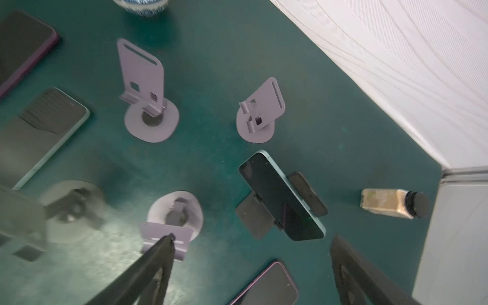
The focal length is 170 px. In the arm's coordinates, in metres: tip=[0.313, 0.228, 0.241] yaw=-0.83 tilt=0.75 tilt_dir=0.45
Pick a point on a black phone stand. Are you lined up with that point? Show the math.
Black phone stand: at (250, 219)
Where the gripper would land, going straight down: (218, 209)
Offset right in the picture ≈ 0.059 m
Offset up in the picture ≈ -0.016 m
Picture right, in the arm's axes = (cos(yaw), sin(yaw)) = (cos(-0.83), sin(-0.83)) = (0.675, -0.738)
Picture up, in the arm's axes = (-sin(yaw), cos(yaw)) = (0.738, 0.675)
Move = offset right · picture right + offset up · picture up = 0.059 · (0.675, -0.738) + (-0.016) · (0.738, 0.675) = (0.028, -0.054) m
New position = tip + move = (0.313, 0.228) + (0.028, -0.054) = (0.341, 0.174) m
Distance to move = √(0.028² + (-0.054)²) = 0.061 m
Lined up (within 0.02 m)? 0.061 ≥ 0.02, so no
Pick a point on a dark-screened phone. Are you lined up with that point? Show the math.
Dark-screened phone: at (280, 196)
Where the gripper would land, going straight down: (218, 209)
Offset right in the picture ≈ 0.082 m
Offset up in the picture ≈ 0.021 m
Picture right, in the arm's axes = (cos(yaw), sin(yaw)) = (cos(-0.83), sin(-0.83)) = (0.675, -0.738)
Picture up, in the arm's axes = (-sin(yaw), cos(yaw)) = (0.738, 0.675)
Move = offset right · picture right + offset up · picture up = 0.082 · (0.675, -0.738) + 0.021 · (0.738, 0.675) = (0.071, -0.046) m
New position = tip + move = (0.313, 0.228) + (0.071, -0.046) = (0.384, 0.182) m
Distance to move = √(0.071² + (-0.046)²) = 0.085 m
Lined up (within 0.02 m)? 0.085 ≥ 0.02, so no
